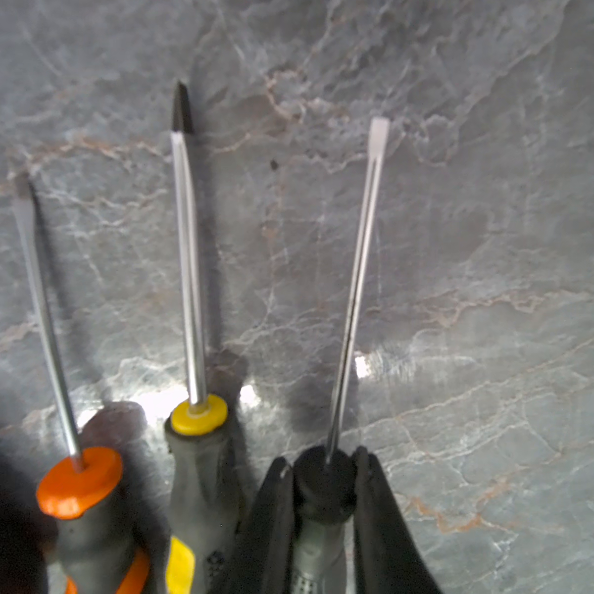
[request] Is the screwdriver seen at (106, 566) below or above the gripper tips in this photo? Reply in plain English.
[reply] The screwdriver seen at (106, 566) appears below the gripper tips in the photo.
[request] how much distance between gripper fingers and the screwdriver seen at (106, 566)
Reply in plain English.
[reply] Straight-line range from the fingertips to the screwdriver seen at (106, 566): 2.6 inches.
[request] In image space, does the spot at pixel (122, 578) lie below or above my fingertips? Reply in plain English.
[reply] The spot at pixel (122, 578) appears below the fingertips in the picture.
